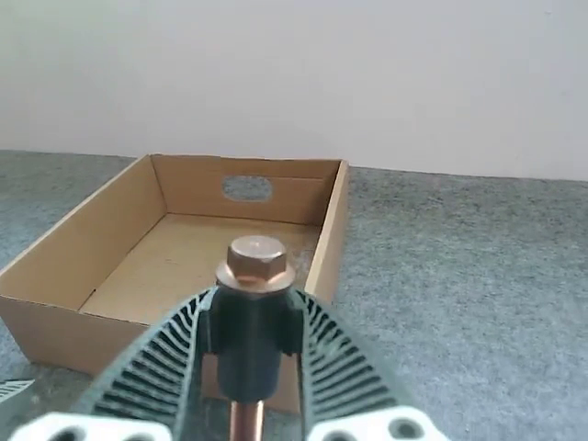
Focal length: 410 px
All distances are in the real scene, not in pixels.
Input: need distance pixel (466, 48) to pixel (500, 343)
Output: 24.8 cm
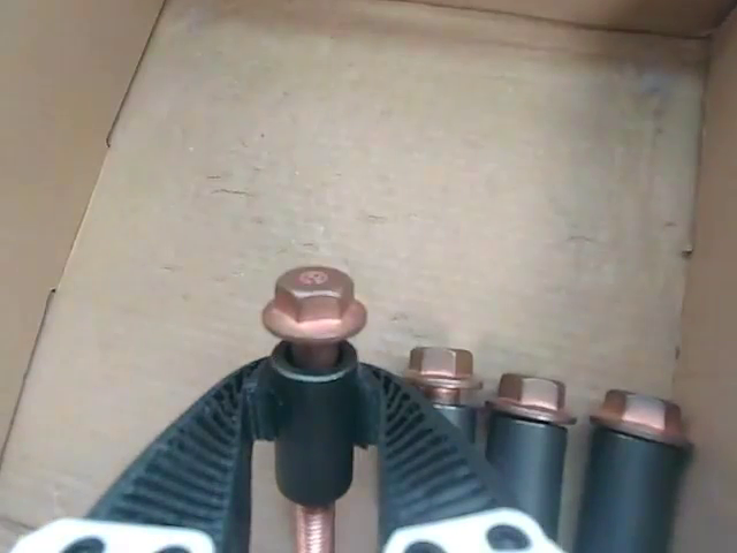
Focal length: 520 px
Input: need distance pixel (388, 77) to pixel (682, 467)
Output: 14.0 cm
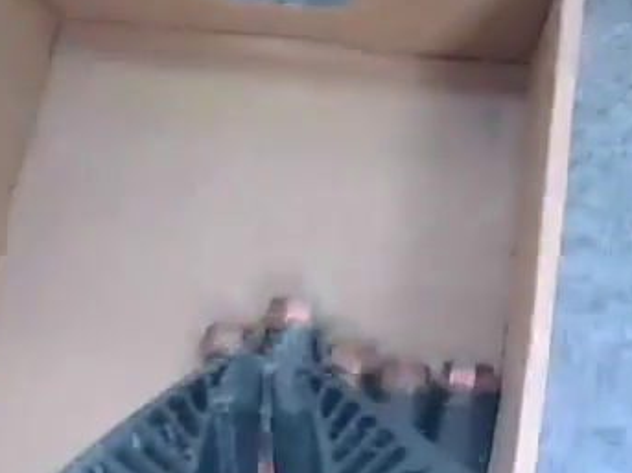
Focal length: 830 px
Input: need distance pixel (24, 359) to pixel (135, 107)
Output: 9.7 cm
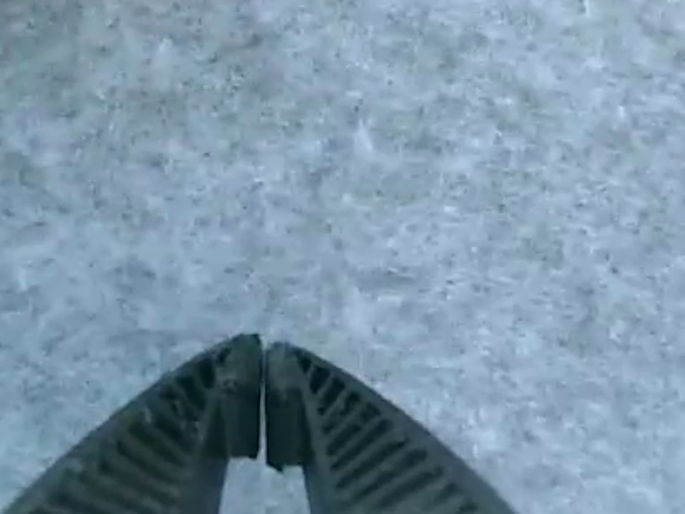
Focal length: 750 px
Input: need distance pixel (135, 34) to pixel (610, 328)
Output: 10.9 cm
